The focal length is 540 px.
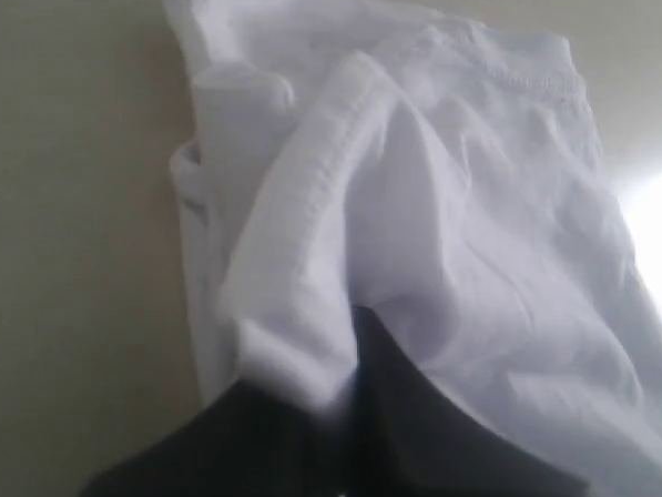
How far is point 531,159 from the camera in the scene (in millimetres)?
208

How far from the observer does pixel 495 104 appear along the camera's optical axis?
8.24 inches

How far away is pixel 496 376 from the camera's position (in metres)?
0.18

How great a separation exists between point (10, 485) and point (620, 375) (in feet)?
0.61

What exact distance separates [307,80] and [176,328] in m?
0.09

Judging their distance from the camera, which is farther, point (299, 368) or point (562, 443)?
point (562, 443)

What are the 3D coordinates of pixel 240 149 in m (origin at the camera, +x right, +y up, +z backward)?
(-0.026, 0.028, -0.156)

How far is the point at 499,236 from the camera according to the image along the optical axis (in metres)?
0.19

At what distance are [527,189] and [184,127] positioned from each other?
4.90 inches

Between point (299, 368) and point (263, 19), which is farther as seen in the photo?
point (263, 19)

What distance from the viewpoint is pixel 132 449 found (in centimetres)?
13.9

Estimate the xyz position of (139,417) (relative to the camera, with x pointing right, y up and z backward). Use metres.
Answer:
(-0.048, -0.043, -0.141)

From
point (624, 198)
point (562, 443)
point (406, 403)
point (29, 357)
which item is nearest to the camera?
point (406, 403)

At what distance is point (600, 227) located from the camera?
0.21 m

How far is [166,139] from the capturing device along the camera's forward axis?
0.16 m

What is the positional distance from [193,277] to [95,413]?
0.04 meters

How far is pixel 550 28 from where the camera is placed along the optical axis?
0.951 ft

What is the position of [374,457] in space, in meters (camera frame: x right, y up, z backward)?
(0.005, -0.023, -0.062)

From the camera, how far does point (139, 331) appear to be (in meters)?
0.14

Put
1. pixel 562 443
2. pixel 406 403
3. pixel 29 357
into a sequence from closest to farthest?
pixel 406 403, pixel 29 357, pixel 562 443

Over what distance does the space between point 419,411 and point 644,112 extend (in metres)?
0.33

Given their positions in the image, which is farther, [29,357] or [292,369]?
[29,357]

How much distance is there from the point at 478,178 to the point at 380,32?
0.07 meters
